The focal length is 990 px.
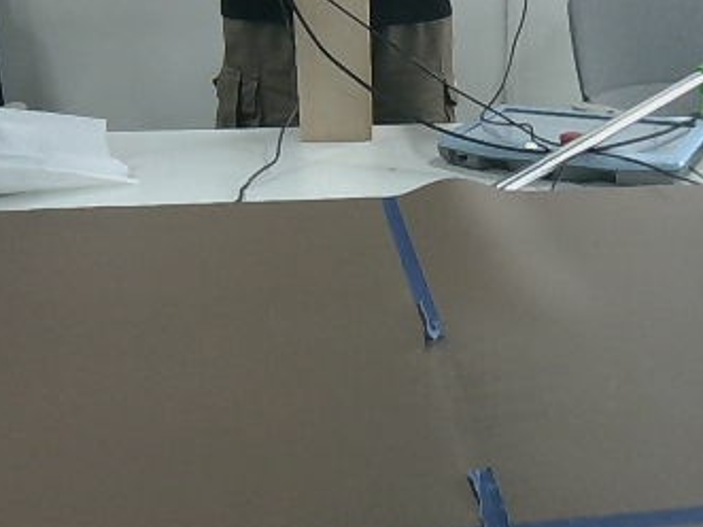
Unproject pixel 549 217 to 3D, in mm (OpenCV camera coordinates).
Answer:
(132, -31, 653)

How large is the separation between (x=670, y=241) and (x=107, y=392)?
35.2 centimetres

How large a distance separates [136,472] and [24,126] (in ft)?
2.708

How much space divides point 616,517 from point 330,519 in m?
0.101

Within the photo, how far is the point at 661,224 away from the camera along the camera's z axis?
2.089 ft

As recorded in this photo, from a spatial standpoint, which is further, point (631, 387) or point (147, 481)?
point (631, 387)

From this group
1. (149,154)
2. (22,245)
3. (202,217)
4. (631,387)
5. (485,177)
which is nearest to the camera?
(631,387)

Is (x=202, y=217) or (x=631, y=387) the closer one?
(x=631, y=387)

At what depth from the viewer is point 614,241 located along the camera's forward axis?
609 mm

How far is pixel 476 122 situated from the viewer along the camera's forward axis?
49.05 inches

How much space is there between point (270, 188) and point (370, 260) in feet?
1.743

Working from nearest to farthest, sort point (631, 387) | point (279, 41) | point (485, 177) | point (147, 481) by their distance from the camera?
point (147, 481)
point (631, 387)
point (485, 177)
point (279, 41)

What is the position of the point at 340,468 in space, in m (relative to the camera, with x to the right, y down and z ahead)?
(-0.004, 0.078, 0.379)

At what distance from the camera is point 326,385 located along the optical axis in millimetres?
442

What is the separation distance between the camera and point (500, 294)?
53.4 centimetres

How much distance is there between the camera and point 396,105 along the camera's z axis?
1674 millimetres

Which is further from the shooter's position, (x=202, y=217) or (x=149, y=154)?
(x=149, y=154)

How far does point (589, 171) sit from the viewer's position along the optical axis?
107.8 cm

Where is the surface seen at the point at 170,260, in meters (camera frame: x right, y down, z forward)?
(-0.105, -0.002, 0.600)

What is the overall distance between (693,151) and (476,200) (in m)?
0.525

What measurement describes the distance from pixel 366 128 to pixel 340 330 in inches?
32.34

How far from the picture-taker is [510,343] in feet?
1.564

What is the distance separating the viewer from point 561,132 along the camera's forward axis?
3.635ft
